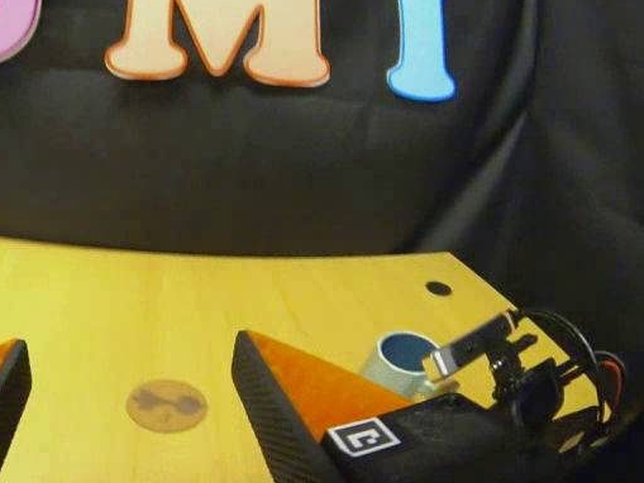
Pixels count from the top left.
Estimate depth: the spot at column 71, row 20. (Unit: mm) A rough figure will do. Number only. 275
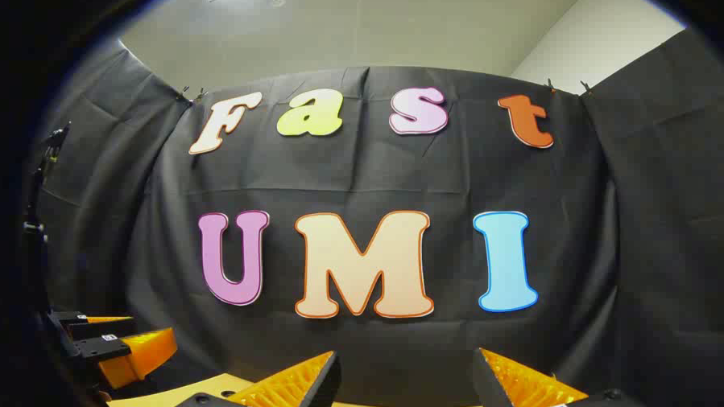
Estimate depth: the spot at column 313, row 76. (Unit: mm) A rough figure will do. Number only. 869
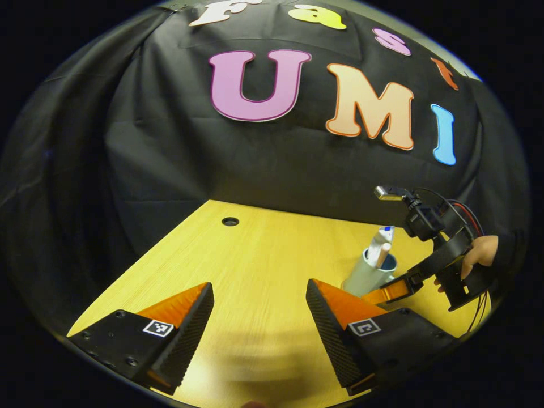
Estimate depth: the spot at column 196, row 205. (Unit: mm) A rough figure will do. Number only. 608
